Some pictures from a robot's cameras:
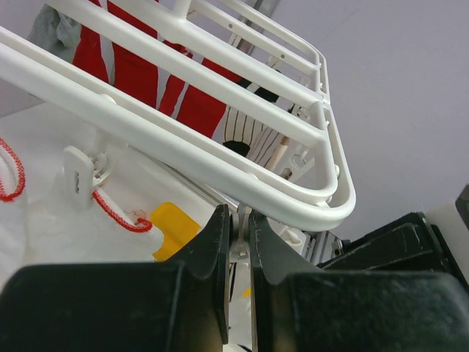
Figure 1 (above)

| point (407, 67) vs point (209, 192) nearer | Point (407, 67) |
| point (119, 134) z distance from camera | 4.3 in |
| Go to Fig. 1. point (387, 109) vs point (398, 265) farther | Point (387, 109) |
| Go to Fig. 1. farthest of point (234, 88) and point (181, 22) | Point (181, 22) |
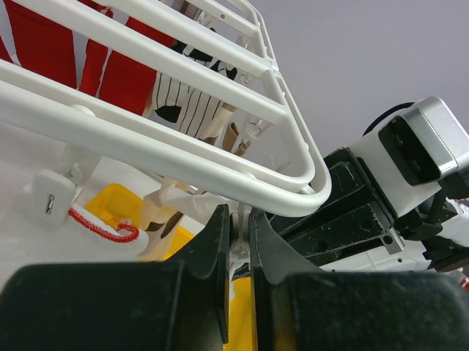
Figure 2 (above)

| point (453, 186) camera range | 6.2 in |
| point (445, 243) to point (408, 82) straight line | 12.6 in |
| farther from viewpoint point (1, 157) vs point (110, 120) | Point (1, 157) |
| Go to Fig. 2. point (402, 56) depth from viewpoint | 21.4 in |
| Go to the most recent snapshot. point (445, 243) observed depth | 17.8 in |
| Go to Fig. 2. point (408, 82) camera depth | 22.4 in |
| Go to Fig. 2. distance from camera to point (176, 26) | 9.4 in |
